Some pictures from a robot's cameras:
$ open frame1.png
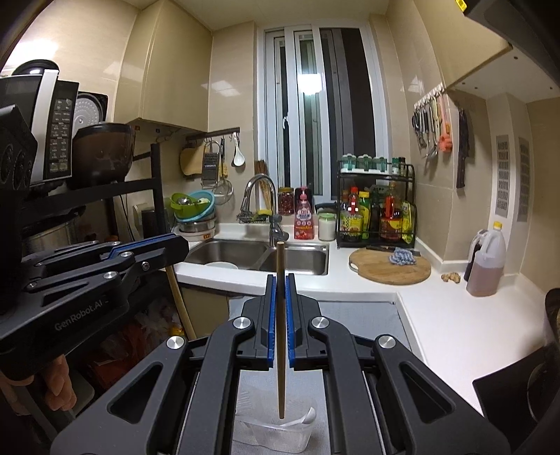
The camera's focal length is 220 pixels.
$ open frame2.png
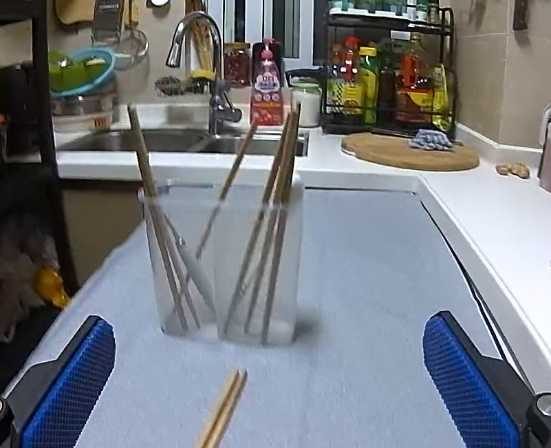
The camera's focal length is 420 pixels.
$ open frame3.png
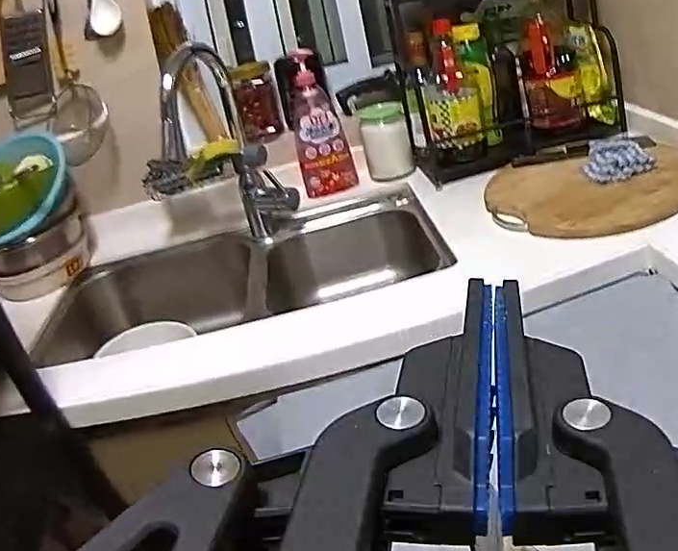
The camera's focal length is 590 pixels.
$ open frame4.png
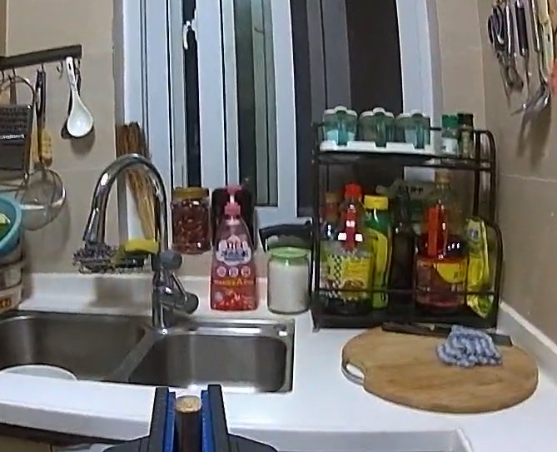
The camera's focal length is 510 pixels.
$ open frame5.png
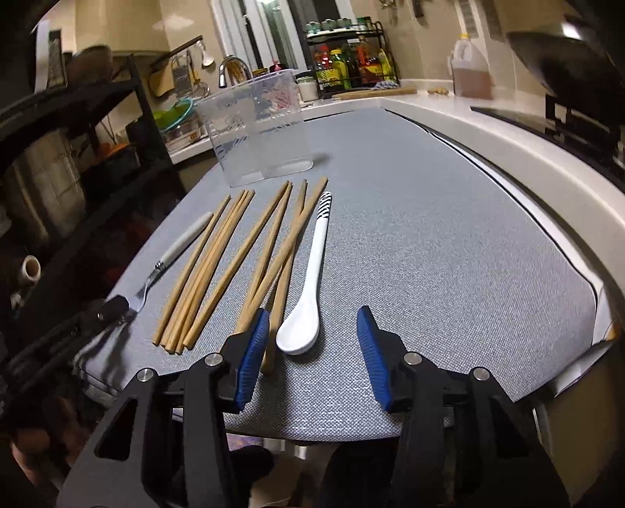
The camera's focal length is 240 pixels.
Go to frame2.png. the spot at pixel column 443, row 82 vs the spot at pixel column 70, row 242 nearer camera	spot at pixel column 70, row 242
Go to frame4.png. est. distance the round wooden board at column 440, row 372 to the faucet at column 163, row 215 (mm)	628
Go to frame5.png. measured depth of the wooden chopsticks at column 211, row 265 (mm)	196
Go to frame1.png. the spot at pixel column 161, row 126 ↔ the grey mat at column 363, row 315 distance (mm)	1330
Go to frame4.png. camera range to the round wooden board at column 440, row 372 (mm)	768
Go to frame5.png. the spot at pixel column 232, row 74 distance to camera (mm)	913
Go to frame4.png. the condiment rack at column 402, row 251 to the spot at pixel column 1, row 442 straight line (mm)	851
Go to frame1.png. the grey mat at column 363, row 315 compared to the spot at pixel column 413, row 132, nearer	grey mat at column 363, row 315
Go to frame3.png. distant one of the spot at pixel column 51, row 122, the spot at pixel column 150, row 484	spot at pixel column 51, row 122
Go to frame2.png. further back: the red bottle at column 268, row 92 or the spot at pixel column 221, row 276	red bottle at column 268, row 92
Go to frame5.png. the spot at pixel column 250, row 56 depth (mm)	1012
